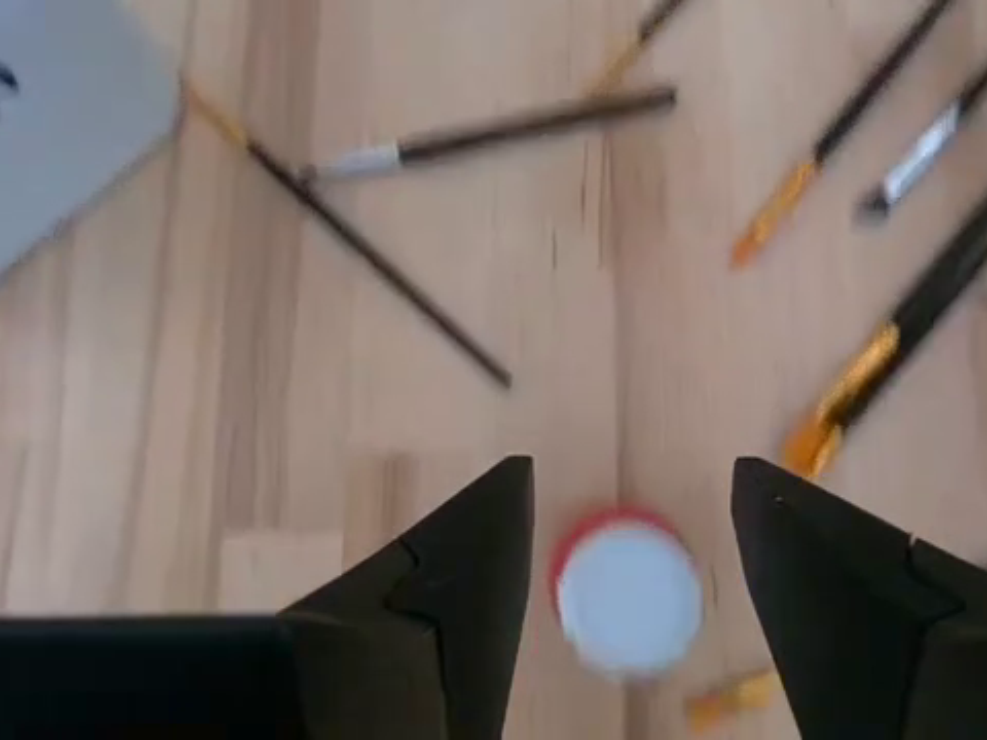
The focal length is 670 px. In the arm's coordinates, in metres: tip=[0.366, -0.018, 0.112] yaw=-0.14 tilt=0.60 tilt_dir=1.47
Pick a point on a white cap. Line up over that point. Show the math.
White cap: pixel (630, 595)
Going straight down, the gripper lands at: (617, 518)
Gap right in the image ≈ 0.000 m
Gap up in the image ≈ -0.018 m
Image right, in the arm's axes = (cos(yaw), sin(yaw)) = (cos(-0.14), sin(-0.14)) = (0.990, -0.140)
Image up, in the arm's axes = (-sin(yaw), cos(yaw)) = (0.140, 0.990)
Move = gap right × image right + gap up × image up = 0.000 × (0.990, -0.140) + (-0.018) × (0.140, 0.990) = (-0.003, -0.018) m
New position = tip + move = (0.366, -0.018) + (-0.003, -0.018) = (0.363, -0.036) m
Distance to move = √((-0.003)² + (-0.018)²) = 0.018 m
Lined up before moving (within 0.02 m)? 0.018 < 0.02, so yes
